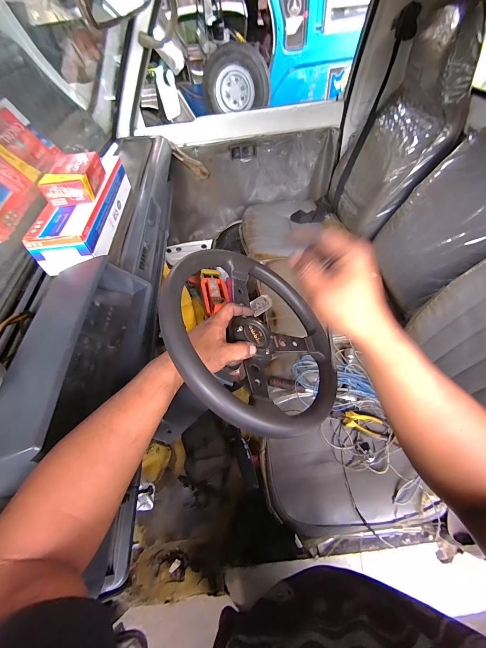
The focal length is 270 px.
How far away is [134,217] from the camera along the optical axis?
0.744 metres

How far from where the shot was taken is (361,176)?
1.113m

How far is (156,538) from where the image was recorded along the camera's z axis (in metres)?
0.879

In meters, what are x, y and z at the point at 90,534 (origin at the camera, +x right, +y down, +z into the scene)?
(-0.149, 0.205, 0.263)

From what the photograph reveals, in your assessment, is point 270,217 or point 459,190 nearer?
point 459,190

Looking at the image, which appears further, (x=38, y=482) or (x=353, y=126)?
(x=353, y=126)

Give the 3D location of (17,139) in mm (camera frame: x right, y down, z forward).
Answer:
(-488, -399, 582)

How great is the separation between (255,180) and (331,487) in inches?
52.21

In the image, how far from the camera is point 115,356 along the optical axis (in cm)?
48.5

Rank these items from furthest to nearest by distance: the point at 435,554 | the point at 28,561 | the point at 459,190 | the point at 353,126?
the point at 353,126 → the point at 459,190 → the point at 435,554 → the point at 28,561

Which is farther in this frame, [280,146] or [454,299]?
[280,146]

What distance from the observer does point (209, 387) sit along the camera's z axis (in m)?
0.314

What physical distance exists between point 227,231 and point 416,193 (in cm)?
93.1

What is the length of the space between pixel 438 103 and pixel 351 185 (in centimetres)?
37.2

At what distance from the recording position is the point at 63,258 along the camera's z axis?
577 mm

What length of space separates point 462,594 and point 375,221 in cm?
105.5

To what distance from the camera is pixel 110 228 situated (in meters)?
0.677

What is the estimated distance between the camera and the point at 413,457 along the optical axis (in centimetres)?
32.5

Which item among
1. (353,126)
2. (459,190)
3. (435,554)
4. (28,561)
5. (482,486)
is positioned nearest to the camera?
(28,561)

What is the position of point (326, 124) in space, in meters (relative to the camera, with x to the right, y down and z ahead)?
(0.374, -0.892, 1.205)

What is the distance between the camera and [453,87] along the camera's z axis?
2.629ft

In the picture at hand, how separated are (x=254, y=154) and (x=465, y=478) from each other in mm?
1378

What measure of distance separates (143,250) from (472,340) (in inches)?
31.08
